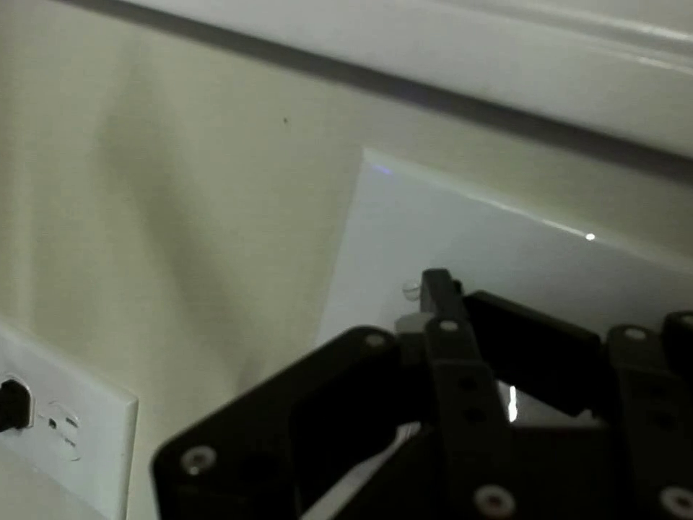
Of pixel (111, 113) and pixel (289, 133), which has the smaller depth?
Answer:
pixel (289, 133)
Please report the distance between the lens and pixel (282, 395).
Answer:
101 mm
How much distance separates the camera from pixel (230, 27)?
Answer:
175 mm
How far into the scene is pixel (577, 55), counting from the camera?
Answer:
131 mm
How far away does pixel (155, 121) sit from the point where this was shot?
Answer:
216 mm
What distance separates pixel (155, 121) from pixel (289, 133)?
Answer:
64 mm
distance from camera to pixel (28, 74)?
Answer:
246 mm
